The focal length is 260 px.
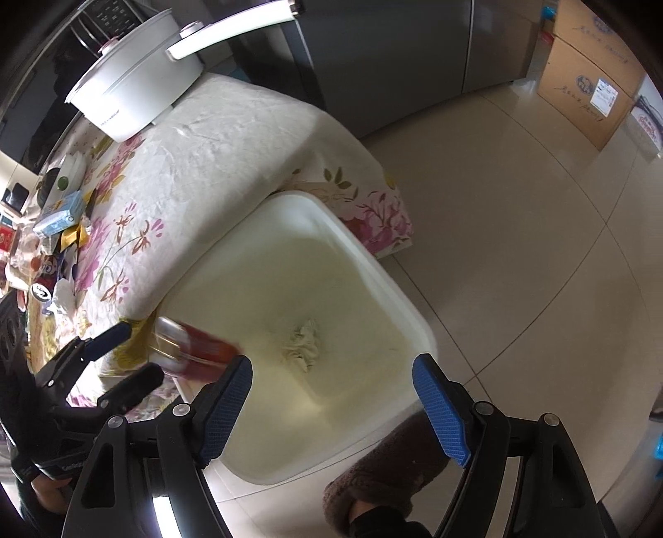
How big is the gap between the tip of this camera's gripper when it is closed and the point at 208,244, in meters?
0.145

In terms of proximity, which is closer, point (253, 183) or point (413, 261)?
point (253, 183)

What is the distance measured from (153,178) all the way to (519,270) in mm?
614

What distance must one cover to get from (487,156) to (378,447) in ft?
2.152

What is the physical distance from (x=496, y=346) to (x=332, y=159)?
0.414m

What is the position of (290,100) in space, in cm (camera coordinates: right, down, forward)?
(-4.3, -19.3, 20.3)

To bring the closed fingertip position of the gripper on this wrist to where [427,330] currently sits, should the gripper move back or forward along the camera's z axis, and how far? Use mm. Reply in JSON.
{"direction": "forward", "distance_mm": 48}

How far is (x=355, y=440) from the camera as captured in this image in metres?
0.171

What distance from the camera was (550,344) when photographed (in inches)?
14.35

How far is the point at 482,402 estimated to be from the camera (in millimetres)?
73

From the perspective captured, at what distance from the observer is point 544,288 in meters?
0.388

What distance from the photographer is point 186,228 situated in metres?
0.183

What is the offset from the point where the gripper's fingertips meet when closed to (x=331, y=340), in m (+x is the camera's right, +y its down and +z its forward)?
(-0.004, 0.042, 0.269)

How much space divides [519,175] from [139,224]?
2.356 ft

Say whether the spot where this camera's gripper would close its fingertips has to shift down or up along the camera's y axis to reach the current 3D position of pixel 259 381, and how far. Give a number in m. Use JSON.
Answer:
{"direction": "down", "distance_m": 0.096}

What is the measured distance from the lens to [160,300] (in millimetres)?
193

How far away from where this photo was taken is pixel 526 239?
1.357ft

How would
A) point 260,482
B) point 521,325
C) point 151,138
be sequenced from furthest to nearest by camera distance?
point 521,325 > point 151,138 > point 260,482

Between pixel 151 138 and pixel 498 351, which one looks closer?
pixel 151 138

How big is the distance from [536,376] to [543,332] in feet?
0.293

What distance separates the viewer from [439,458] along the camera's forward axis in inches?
12.87

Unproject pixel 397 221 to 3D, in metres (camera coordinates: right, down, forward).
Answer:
(0.092, -0.100, 0.347)

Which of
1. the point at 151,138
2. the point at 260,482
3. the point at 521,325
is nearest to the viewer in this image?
the point at 260,482

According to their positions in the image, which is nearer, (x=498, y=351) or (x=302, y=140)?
(x=302, y=140)

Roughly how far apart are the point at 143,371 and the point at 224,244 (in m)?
0.140

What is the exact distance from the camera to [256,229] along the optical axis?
0.239m

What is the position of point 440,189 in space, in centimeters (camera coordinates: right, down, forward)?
(22.3, -21.1, 46.7)
